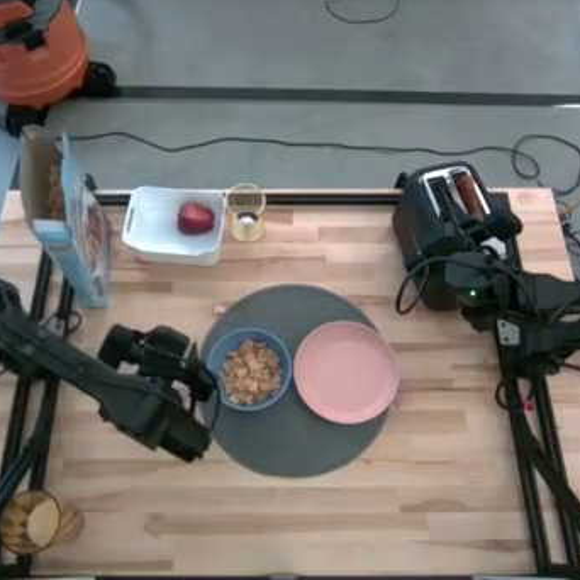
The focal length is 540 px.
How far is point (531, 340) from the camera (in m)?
0.906
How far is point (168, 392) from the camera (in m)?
0.699
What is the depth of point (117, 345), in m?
0.813
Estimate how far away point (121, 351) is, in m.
0.819
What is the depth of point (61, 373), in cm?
64.5
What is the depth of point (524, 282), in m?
0.781
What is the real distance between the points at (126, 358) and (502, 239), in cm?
61.3
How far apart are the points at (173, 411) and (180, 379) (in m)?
0.110
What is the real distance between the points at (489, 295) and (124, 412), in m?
0.510
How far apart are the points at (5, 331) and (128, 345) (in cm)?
21.1
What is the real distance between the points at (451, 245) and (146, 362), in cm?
48.2
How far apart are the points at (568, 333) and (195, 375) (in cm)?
60.5
